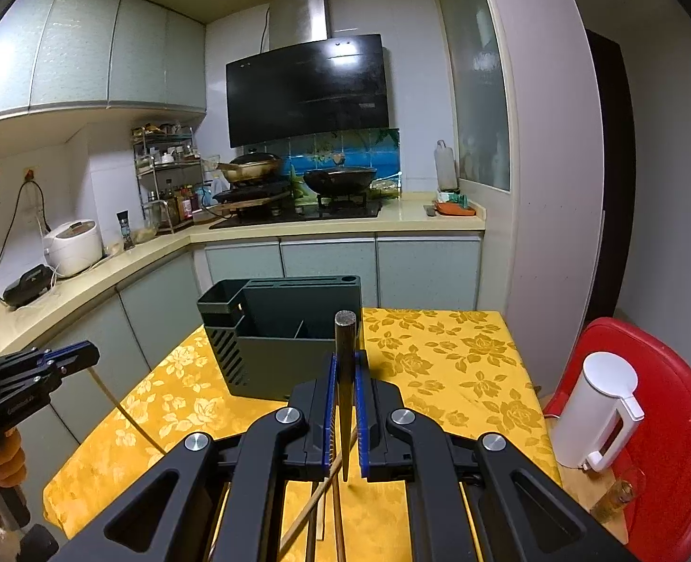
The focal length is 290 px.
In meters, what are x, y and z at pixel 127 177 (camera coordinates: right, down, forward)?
(-1.102, -0.533, 1.106)

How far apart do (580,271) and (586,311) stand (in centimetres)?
20.0

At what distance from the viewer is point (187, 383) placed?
430 millimetres

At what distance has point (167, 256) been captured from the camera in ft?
3.354

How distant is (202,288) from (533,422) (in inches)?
52.40

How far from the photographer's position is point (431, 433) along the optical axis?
0.068 meters

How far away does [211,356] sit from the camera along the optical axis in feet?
1.662

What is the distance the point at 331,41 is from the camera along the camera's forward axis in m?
1.091

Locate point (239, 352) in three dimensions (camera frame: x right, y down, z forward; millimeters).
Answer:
(-143, 95, 367)

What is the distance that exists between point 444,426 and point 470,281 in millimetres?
798

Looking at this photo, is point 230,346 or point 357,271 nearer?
point 230,346

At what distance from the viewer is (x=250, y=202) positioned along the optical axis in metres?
1.152

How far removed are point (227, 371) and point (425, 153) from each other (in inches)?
54.86

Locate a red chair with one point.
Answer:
[666,433]

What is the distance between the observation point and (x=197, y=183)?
1.546 metres

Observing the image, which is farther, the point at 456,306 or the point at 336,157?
the point at 336,157

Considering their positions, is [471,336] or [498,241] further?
[498,241]

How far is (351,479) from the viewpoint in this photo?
27.0 cm
